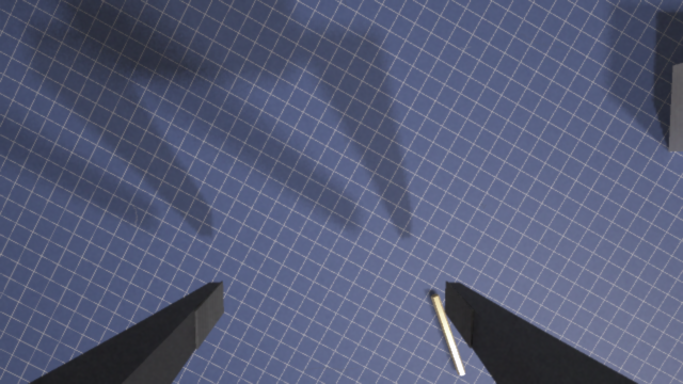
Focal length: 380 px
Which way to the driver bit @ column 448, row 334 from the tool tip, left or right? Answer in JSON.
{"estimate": "right"}

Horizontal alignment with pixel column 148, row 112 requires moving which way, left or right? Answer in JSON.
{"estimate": "left"}

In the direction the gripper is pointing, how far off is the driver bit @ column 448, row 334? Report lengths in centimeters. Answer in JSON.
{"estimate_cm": 2.8}

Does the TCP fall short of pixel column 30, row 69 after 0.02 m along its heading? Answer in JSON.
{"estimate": true}

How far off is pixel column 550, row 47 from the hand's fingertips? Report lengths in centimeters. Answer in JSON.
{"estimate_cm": 14.7}

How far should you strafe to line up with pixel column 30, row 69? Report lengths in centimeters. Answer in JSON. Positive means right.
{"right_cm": -13.8}

